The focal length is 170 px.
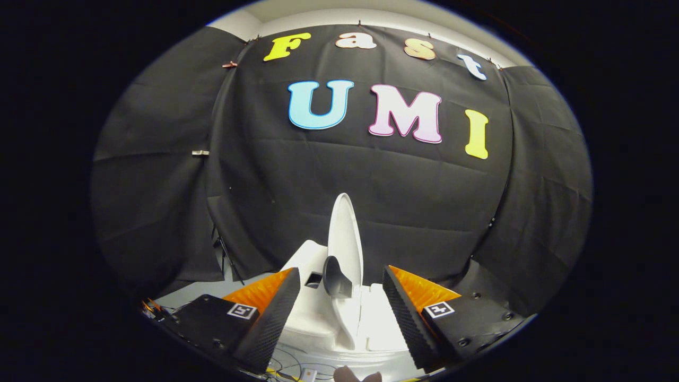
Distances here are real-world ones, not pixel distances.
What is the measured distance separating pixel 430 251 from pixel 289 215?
0.899 m

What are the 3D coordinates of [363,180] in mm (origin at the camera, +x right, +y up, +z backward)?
(93, 76, -846)

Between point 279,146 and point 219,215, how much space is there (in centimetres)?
67.7

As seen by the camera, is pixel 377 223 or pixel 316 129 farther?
pixel 377 223

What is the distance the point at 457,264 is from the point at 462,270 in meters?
0.130

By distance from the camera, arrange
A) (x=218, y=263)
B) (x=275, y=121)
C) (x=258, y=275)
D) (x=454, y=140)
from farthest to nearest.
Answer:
(x=258, y=275) > (x=218, y=263) > (x=275, y=121) > (x=454, y=140)

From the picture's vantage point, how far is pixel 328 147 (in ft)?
2.693

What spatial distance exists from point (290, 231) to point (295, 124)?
0.709 m

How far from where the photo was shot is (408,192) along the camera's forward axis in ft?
2.726

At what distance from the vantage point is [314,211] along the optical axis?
3.056 feet

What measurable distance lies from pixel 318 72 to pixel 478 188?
1185mm

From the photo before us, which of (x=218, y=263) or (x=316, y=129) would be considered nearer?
(x=316, y=129)

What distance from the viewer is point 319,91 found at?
2.429ft

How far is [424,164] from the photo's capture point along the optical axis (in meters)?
0.780

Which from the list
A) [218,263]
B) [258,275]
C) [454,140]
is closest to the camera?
[454,140]

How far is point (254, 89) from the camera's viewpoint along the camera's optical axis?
2.452 feet

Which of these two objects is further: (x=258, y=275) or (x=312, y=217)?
(x=258, y=275)

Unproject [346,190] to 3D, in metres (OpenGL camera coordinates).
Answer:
(0.009, 0.019, -0.872)

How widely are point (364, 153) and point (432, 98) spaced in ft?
1.732

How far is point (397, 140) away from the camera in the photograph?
2.521 ft

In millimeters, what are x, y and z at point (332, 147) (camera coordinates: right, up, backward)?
(-57, 263, -819)

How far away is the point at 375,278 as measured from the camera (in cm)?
103.4

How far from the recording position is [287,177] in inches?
35.02
